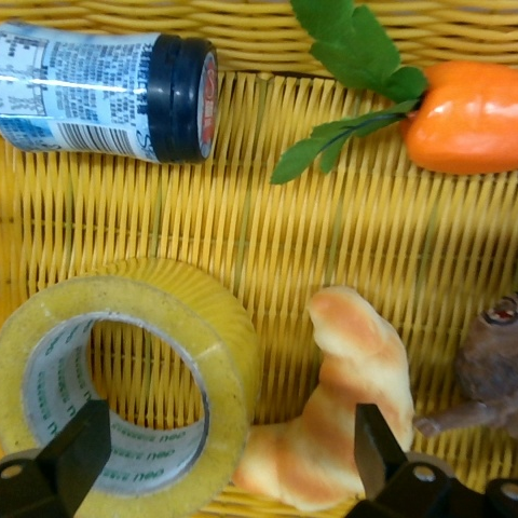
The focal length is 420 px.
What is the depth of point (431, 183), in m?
0.196
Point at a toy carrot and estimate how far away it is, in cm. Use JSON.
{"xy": [505, 117], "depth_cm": 15.5}
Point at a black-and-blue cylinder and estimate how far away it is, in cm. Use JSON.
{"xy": [98, 94], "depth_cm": 14.9}
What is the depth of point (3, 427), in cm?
17.9
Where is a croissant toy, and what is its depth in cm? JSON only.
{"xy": [348, 398], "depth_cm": 18.6}
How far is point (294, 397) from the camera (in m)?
0.224
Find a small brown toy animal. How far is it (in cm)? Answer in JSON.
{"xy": [505, 383], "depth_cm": 17.8}
